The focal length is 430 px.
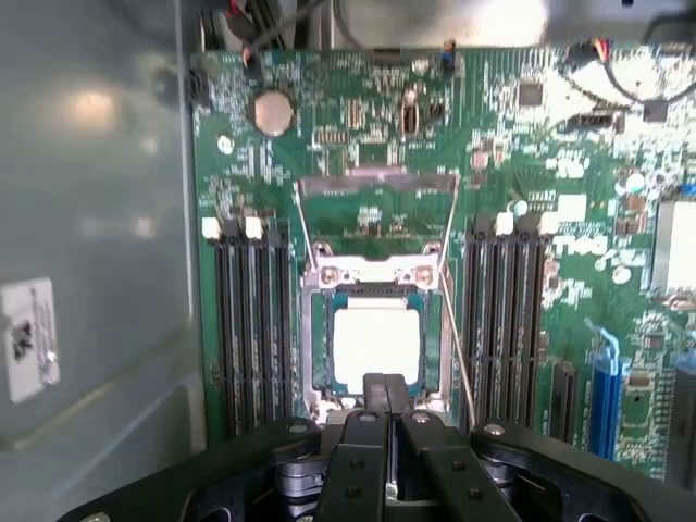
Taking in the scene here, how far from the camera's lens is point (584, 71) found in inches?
7.73

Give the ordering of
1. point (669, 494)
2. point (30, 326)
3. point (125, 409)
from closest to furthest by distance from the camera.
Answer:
point (669, 494)
point (30, 326)
point (125, 409)

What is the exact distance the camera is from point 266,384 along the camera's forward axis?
223mm

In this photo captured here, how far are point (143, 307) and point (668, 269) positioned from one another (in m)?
0.237

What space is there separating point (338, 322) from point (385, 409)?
9.1 centimetres

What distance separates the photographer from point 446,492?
0.075 meters

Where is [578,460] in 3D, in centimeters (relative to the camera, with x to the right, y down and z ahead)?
(4.8, 4.1, 8.8)

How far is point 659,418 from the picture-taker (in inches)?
8.58

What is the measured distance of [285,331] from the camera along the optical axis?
21.8cm

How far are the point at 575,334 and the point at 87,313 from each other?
8.41 inches

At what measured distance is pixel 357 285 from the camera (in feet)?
0.687

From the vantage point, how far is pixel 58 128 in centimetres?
12.3

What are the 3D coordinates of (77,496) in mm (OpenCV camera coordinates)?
(-85, 73, 134)

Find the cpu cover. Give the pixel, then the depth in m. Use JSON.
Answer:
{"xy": [376, 187], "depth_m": 0.209}

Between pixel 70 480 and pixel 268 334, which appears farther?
pixel 268 334

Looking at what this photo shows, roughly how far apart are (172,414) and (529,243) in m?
0.185

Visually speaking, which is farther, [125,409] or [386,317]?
[386,317]

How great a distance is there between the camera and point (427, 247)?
0.691 ft
